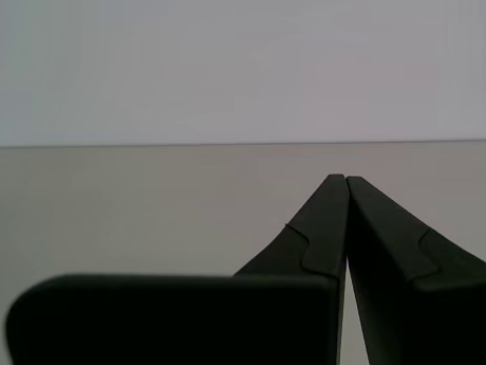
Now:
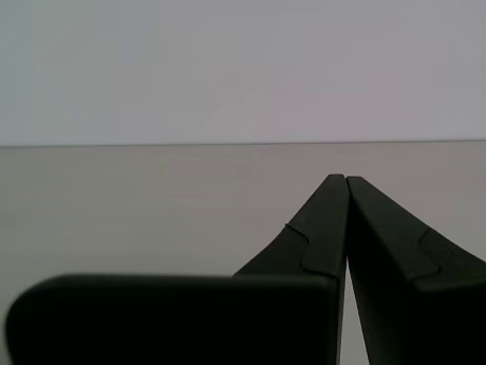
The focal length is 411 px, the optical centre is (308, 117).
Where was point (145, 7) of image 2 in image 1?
[145, 9]
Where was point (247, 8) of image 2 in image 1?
[247, 10]
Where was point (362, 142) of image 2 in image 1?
[362, 142]
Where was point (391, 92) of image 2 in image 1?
[390, 93]
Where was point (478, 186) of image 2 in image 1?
[476, 186]
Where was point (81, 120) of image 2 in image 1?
[82, 120]
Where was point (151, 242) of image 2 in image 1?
[152, 242]
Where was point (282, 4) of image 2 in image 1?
[282, 5]
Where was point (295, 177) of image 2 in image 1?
[295, 177]
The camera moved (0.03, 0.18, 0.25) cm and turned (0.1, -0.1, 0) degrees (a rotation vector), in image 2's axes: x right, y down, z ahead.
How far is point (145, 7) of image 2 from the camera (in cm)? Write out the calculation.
Match in image 1: (145, 9)
Lens distortion: small
With the camera's turn undone = (145, 9) rotated by (-0.1, 0.1, 0) degrees = (146, 10)
Disparity in y = 10 - 7 = 3 px, too small to triangulate
Estimated depth ≈ 45.5 cm
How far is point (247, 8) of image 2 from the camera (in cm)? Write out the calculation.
Match in image 1: (247, 10)
Lens distortion: small
With the camera's turn undone = (247, 10) rotated by (-0.1, 0.1, 0) degrees = (248, 11)
Disparity in y = 11 - 8 = 3 px, too small to triangulate
Estimated depth ≈ 45.4 cm
